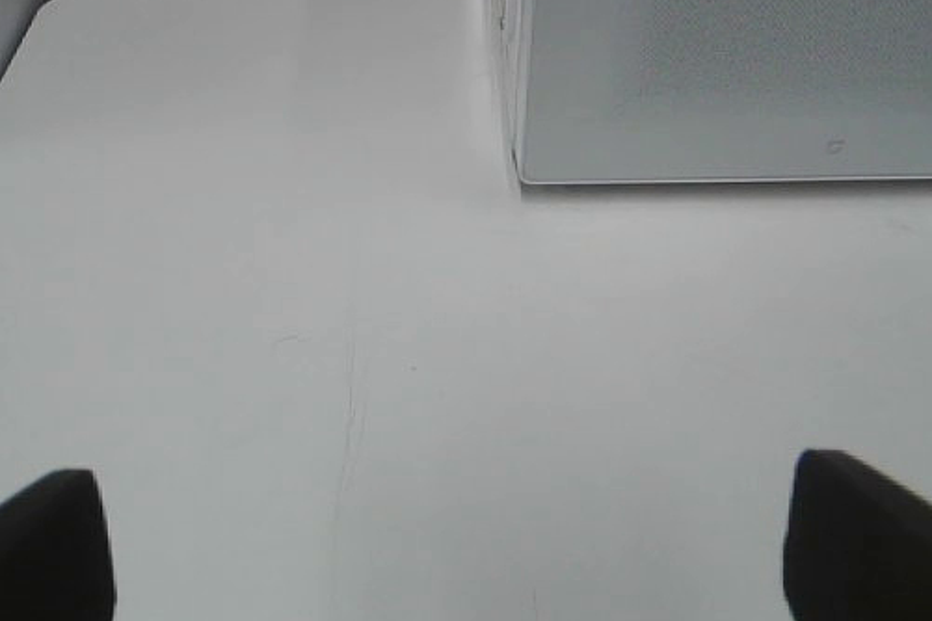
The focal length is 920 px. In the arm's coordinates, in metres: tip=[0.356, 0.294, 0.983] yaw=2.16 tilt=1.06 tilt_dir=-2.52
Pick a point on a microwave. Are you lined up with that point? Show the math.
Microwave: at (795, 25)
Going straight down, the gripper lands: below the image
Gap right in the image ≈ 0.155 m
Gap up in the image ≈ 0.325 m
Image right, in the arm's axes = (cos(yaw), sin(yaw)) = (cos(2.16), sin(2.16)) = (-0.556, 0.831)
Image up, in the arm's axes = (-sin(yaw), cos(yaw)) = (-0.831, -0.556)
Move = gap right * image right + gap up * image up = 0.155 * (-0.556, 0.831) + 0.325 * (-0.831, -0.556) = (-0.356, -0.052) m
New position = tip + move = (0.356, 0.294) + (-0.356, -0.052) = (0.000, 0.242) m
Length of the move = sqrt((-0.356)^2 + (-0.052)^2) = 0.360 m
Lined up (within 0.02 m)? 0.360 >= 0.02, so no
